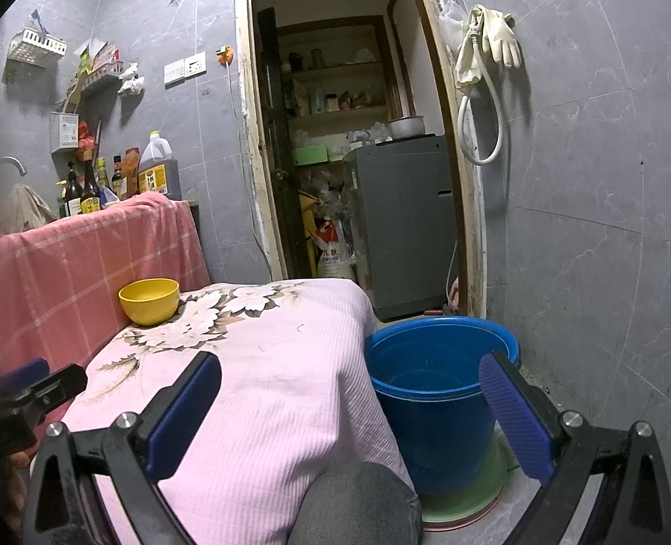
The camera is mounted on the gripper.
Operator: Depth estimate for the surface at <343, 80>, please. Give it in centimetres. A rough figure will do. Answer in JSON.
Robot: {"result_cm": 196}
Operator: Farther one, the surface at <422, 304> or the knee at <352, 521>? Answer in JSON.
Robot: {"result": "surface at <422, 304>"}
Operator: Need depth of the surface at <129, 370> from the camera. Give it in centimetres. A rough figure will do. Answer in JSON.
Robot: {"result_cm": 35}
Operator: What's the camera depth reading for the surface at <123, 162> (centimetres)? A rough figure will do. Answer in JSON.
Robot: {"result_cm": 79}
